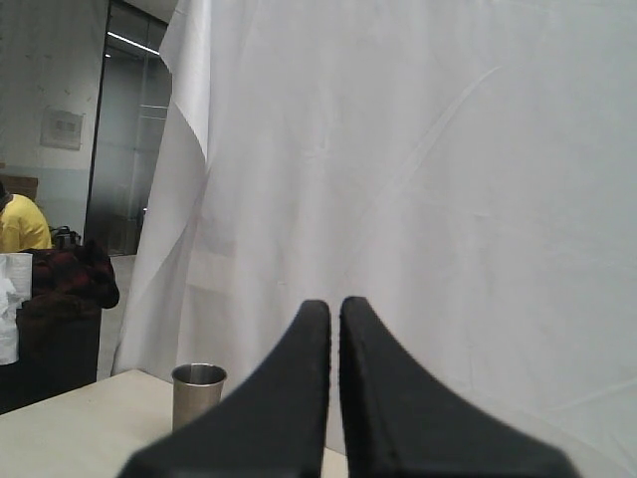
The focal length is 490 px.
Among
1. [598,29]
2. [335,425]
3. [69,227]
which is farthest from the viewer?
[69,227]

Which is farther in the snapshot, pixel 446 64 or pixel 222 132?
pixel 222 132

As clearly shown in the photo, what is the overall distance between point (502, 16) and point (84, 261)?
105.8 cm

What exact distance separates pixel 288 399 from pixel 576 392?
78.9 cm

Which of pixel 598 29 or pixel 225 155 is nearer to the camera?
pixel 598 29

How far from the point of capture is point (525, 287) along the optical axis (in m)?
0.751

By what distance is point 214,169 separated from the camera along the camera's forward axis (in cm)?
97.9

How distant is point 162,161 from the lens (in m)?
1.011

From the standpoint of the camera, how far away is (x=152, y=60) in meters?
5.669

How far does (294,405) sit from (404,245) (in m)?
0.771

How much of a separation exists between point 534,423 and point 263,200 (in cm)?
58.2

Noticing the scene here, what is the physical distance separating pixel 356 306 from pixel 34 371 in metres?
1.052

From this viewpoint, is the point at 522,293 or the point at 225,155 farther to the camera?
the point at 225,155

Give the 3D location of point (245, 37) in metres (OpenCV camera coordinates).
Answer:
(-0.140, -0.352, 0.956)

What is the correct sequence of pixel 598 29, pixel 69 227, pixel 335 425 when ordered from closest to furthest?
pixel 598 29, pixel 335 425, pixel 69 227

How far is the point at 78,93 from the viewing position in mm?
5044

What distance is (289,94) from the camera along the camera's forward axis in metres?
0.915

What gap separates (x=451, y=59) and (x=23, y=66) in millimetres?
4994

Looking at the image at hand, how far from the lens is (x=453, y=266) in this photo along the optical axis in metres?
0.794

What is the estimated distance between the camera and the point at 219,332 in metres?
0.993

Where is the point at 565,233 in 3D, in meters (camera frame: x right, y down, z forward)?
(0.365, 0.021, 0.728)

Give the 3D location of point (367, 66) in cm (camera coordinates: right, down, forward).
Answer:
(8.7, -26.5, 85.4)

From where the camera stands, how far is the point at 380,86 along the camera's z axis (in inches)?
33.24
